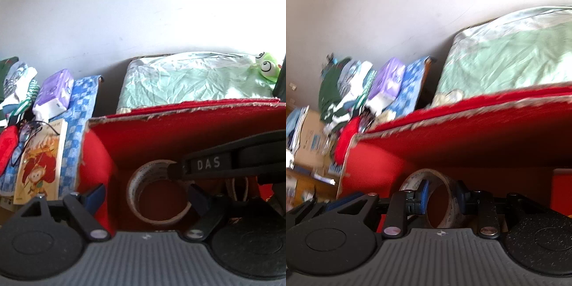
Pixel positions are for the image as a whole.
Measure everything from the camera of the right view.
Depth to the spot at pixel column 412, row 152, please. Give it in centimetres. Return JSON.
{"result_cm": 19.7}
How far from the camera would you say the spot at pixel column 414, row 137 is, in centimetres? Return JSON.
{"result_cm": 14.5}
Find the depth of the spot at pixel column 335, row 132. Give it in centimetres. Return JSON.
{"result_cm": 60.1}
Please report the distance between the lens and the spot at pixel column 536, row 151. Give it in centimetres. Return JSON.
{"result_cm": 11.7}
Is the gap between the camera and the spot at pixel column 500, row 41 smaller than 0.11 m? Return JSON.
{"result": false}
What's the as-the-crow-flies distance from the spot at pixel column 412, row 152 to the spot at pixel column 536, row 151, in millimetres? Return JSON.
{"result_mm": 136}
